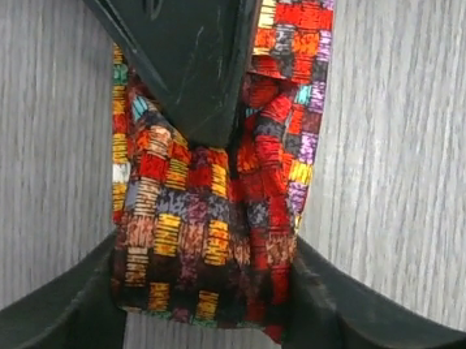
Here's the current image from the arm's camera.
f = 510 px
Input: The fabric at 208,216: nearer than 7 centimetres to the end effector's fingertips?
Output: Yes.
